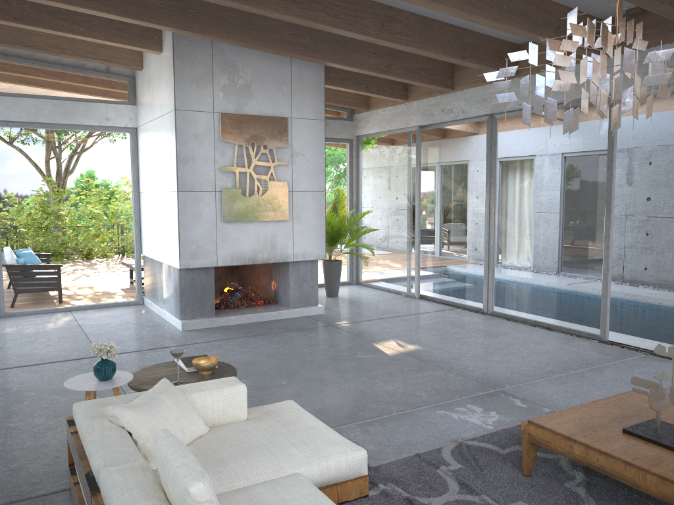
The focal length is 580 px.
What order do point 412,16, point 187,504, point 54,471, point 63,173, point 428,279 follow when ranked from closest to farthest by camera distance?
point 187,504
point 54,471
point 412,16
point 63,173
point 428,279

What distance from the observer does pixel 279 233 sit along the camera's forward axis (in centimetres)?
776

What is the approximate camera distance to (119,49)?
8032 mm

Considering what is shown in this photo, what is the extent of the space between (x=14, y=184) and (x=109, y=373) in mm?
5669

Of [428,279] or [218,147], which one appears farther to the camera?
[428,279]

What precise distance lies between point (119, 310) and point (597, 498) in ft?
23.1

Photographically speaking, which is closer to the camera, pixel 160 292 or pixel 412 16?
pixel 412 16

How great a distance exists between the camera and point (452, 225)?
8705 millimetres

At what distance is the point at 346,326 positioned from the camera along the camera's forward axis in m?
7.41

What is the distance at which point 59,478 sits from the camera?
3.45m

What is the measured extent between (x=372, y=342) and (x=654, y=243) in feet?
21.3

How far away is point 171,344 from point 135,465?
4232 millimetres

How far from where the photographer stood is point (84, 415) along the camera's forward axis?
306 centimetres

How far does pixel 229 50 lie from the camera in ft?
23.7

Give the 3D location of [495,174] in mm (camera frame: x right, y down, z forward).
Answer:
(2142, -1055, 7897)

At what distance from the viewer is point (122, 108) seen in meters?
8.60

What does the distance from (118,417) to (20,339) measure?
15.3ft

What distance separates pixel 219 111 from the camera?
721 centimetres

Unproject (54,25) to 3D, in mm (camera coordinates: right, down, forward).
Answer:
(-3208, -2579, 6639)

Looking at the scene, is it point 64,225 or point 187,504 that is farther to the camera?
point 64,225

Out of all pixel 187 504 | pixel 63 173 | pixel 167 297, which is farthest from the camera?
pixel 63 173

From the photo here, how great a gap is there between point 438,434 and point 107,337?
174 inches

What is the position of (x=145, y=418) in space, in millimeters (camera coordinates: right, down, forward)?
(-977, 846, 2971)
